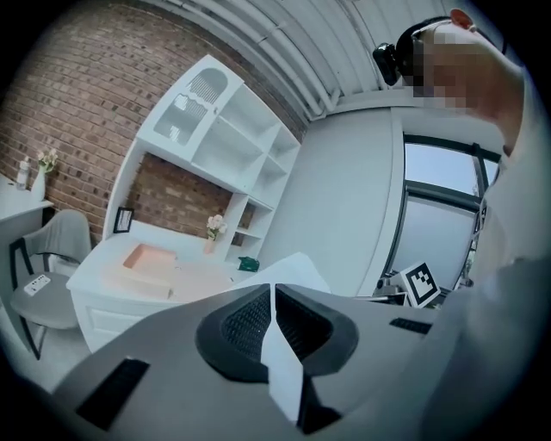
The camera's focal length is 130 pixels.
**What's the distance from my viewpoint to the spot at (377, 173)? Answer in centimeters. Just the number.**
88.9

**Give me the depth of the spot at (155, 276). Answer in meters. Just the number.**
0.402

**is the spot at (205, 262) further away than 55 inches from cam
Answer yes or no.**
No.

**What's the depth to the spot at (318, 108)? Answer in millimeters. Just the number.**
1176

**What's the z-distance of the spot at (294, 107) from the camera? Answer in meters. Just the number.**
1.336

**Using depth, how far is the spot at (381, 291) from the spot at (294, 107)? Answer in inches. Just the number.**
77.2

